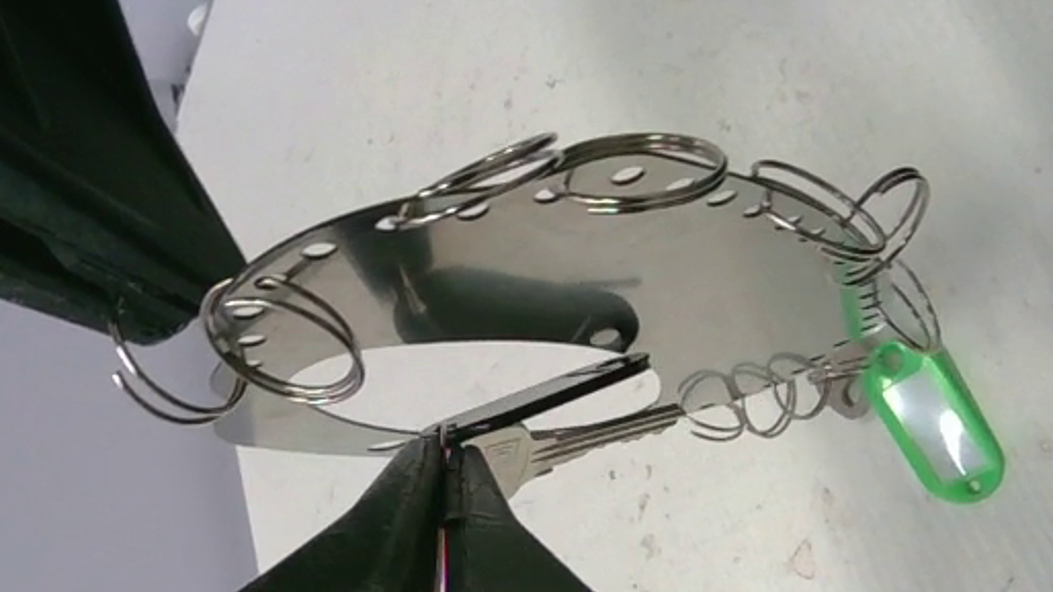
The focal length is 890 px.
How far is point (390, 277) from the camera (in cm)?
12.6
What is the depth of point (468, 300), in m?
0.14
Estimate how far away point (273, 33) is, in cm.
67.9
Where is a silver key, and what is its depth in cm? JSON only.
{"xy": [521, 451], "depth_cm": 16.2}
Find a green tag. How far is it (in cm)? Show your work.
Pixel: (918, 392)
Opposite edges: (895, 442), (972, 398)
Size in pixels = √((972 − 895)² + (442 − 398)²) = 89 px
Real size ≈ 2.4 cm
Depth = focal length × real size / size in pixels = 890 × 2.4 / 89 = 24.0 cm
